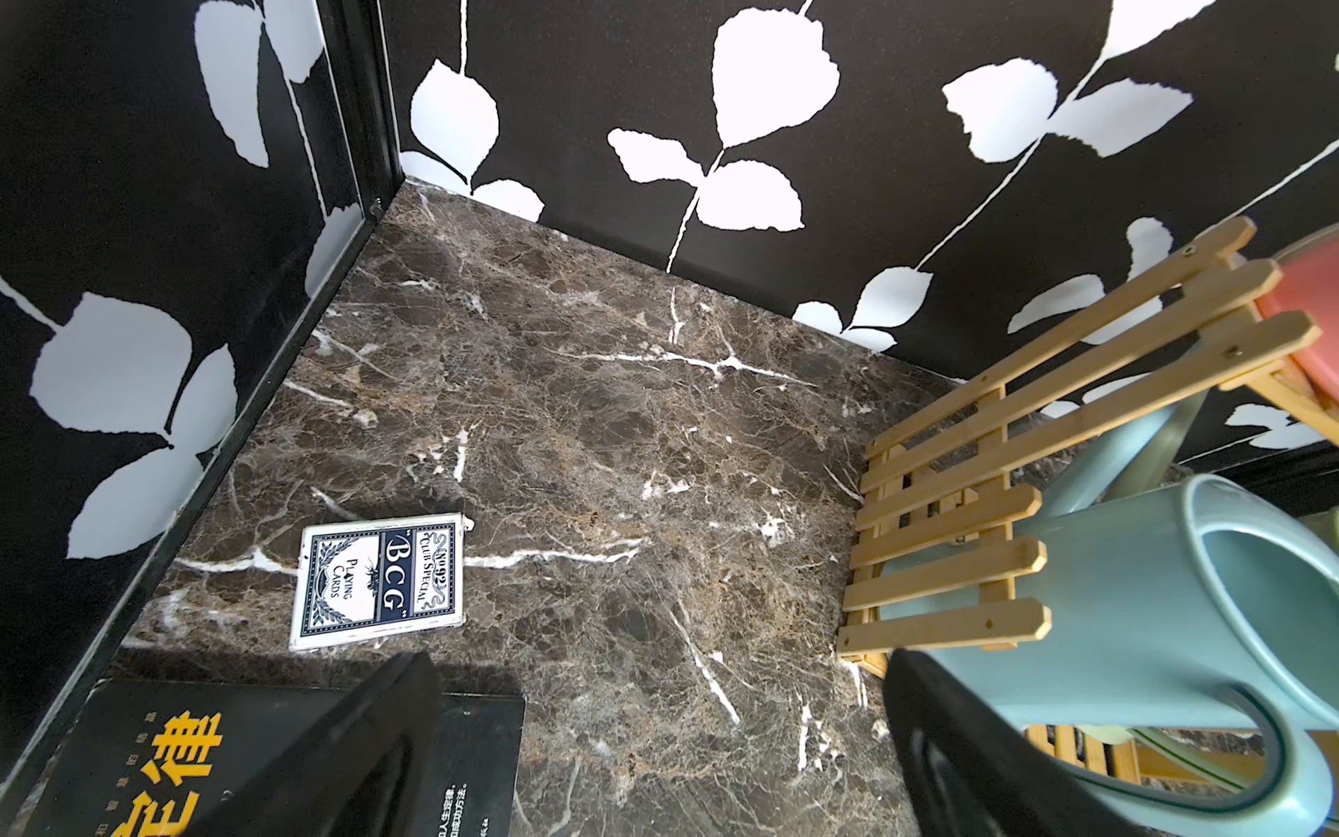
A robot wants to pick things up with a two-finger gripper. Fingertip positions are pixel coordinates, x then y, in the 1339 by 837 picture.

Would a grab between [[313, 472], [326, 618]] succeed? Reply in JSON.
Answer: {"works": false, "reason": "finger_hits_object"}

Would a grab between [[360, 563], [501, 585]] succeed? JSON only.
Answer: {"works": false, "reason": "finger_hits_object"}

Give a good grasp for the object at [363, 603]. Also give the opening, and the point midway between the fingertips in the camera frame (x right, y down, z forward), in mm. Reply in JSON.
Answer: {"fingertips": [[384, 659], [391, 510]], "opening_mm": 86, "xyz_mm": [-171, 103, 298]}

